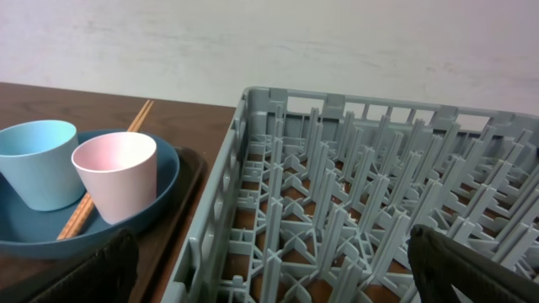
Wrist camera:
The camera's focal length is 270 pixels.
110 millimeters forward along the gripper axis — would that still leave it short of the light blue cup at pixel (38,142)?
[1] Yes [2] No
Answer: 1
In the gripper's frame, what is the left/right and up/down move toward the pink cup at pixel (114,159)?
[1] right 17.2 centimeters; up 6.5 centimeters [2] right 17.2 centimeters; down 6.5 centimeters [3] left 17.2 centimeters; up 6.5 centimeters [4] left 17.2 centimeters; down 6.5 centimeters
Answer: 4
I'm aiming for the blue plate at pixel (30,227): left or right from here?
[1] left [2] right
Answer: 1
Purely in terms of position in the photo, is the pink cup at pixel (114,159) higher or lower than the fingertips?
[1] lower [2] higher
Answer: 2
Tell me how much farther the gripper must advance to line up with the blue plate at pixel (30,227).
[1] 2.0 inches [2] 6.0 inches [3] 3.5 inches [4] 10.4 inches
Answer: 2
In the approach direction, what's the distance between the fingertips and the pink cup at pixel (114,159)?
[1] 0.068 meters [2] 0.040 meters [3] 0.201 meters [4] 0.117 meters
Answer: 3
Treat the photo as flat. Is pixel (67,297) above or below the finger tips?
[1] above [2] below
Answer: 2
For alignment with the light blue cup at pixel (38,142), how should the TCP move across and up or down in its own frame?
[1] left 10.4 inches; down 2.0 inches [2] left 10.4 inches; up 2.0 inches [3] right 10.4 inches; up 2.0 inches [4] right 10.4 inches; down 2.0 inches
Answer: 1
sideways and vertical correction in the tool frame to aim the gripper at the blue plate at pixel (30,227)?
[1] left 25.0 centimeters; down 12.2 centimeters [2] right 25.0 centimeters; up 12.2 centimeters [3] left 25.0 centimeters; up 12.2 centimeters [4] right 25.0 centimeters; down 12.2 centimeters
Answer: 1
